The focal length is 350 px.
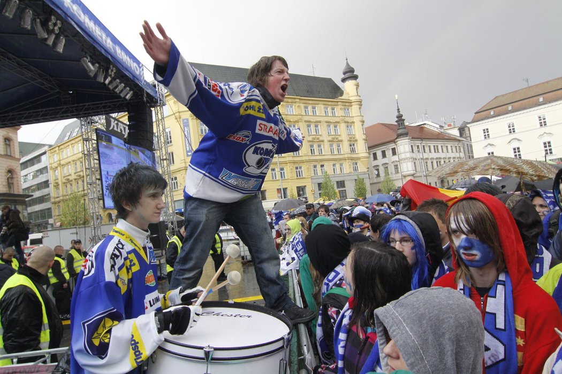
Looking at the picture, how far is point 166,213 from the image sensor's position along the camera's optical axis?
16.6m

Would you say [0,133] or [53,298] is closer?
[53,298]

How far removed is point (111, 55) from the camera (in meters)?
8.34

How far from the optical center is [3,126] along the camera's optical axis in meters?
10.6

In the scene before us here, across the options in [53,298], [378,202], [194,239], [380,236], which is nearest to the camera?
[194,239]

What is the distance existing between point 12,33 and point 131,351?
8111 millimetres

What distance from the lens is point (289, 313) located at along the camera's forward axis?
8.03ft

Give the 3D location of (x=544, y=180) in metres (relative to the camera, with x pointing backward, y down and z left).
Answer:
(-9.16, -0.16, -6.82)

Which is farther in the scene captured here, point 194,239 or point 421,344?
point 194,239

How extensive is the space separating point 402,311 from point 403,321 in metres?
0.03

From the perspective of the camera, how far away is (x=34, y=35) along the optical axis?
281 inches

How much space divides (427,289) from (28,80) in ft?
35.7

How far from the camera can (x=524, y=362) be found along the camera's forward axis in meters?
1.48

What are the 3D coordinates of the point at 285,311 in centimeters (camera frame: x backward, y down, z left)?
(-252, 89, -3)

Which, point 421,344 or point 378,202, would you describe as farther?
point 378,202

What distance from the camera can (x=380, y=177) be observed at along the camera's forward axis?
6438 centimetres

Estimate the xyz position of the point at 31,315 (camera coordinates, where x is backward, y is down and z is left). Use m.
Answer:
(-3.50, 1.27, 2.47)

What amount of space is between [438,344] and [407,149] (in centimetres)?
6373

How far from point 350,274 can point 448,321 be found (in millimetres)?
865

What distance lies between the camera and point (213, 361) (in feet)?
4.65

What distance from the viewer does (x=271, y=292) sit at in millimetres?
2584

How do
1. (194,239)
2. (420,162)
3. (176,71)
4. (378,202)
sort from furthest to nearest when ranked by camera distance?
(420,162) → (378,202) → (194,239) → (176,71)

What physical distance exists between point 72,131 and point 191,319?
6601 centimetres
